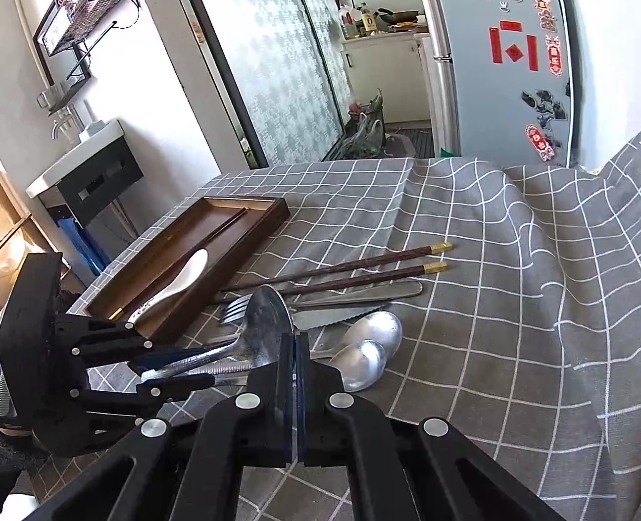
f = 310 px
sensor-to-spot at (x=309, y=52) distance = 138.4 cm
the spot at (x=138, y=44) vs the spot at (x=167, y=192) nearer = the spot at (x=138, y=44)
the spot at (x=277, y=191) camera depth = 46.6 cm
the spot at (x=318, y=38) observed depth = 146.9 cm
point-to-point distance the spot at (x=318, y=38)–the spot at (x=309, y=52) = 21.4 cm
